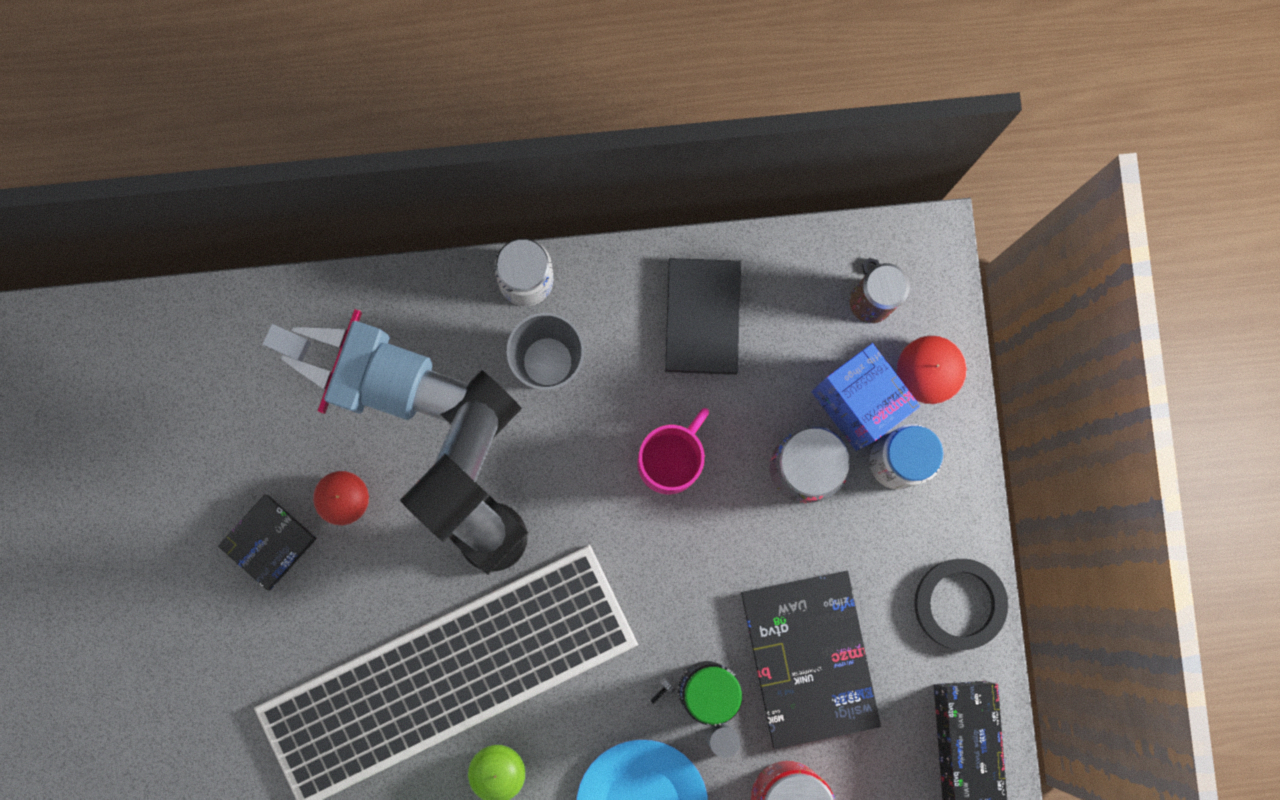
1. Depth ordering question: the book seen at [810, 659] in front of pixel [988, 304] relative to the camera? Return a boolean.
true
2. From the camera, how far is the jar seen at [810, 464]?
231 centimetres
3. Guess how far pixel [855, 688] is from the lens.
238 centimetres
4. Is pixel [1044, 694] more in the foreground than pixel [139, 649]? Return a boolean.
false
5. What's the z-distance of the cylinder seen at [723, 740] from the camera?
232 centimetres
